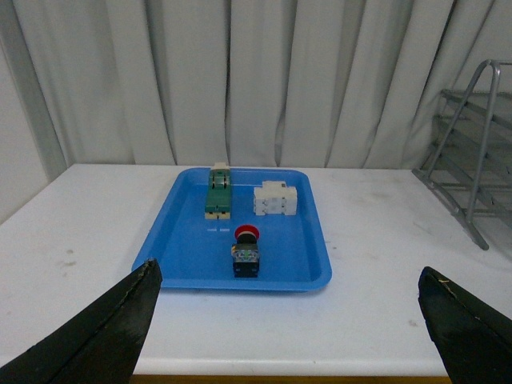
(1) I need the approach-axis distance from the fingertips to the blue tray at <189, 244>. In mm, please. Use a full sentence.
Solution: Ignoring sideways offset, the blue tray at <189, 244> is ahead of the fingertips along the gripper's axis by 335 mm.
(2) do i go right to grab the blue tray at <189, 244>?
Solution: no
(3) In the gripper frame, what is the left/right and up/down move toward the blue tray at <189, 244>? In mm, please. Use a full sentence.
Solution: The in-plane displacement from the gripper axis to the blue tray at <189, 244> amounts to 117 mm left and 259 mm down.
